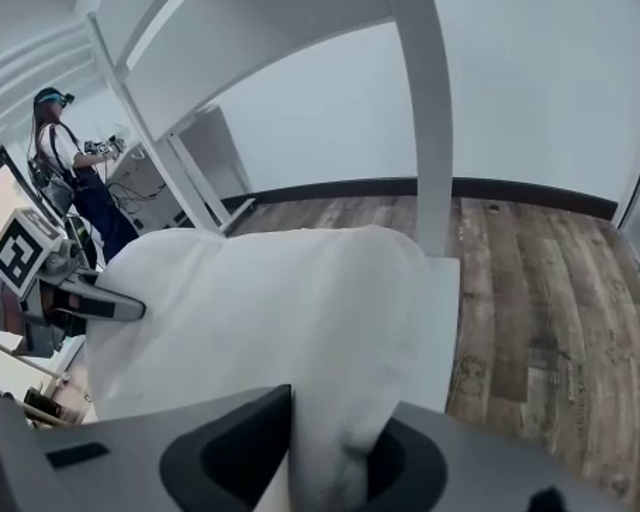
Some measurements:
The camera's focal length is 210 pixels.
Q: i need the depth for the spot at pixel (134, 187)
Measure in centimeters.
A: Estimated at 160.4 cm.
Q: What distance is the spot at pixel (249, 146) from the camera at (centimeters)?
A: 132.4 cm or so.
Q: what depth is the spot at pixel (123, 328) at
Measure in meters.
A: It's 0.191 m away.
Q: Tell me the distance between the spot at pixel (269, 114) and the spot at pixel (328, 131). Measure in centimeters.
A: Best guess: 36.4 cm.
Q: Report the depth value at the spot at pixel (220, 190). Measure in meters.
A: Depth: 1.777 m.
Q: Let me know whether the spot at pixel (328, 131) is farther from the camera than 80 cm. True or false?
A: true
